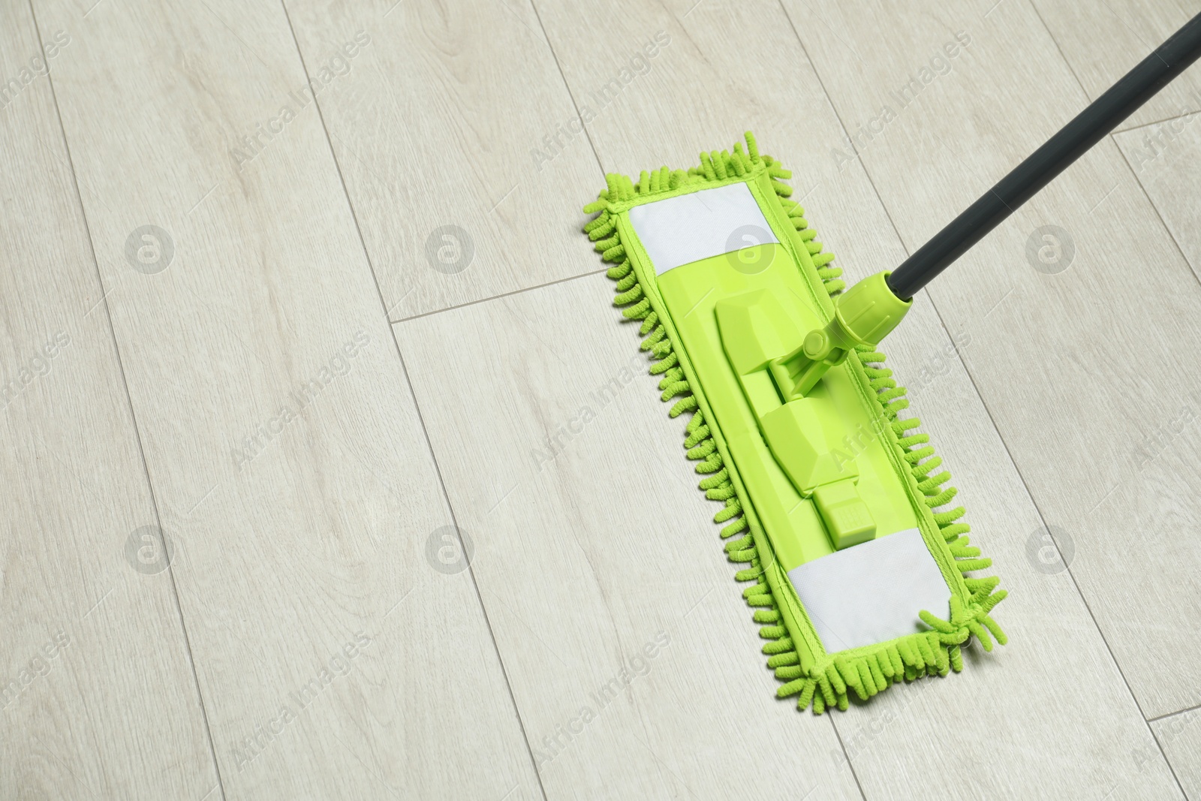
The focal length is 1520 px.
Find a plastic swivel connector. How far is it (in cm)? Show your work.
Position in the image: (840, 335)
Opposite edges: (778, 388), (892, 290)
Span in pixels = √((892 - 778)² + (388 - 290)²) = 150 px
Physical span ≈ 9.7 cm
Depth = focal length · physical span / span in pixels = 1520 · 9.7 / 150 = 98.3 cm
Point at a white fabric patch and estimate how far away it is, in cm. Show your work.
Position in the image: (872, 591)
Opposite edges: (805, 606), (942, 576)
Span in pixels = √((942 - 805)² + (606 - 576)²) = 140 px
Physical span ≈ 9.5 cm
Depth = focal length · physical span / span in pixels = 1520 · 9.5 / 140 = 103.1 cm
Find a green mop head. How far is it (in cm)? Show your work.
Position in the image: (796, 430)
Opposite edges: (670, 170), (910, 680)
Span in pixels = √((910 - 670)² + (680 - 170)²) = 564 px
Physical span ≈ 39.3 cm
Depth = focal length · physical span / span in pixels = 1520 · 39.3 / 564 = 105.9 cm
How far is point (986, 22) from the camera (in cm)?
129.7
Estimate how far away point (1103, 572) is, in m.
1.096
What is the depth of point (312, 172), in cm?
115.4
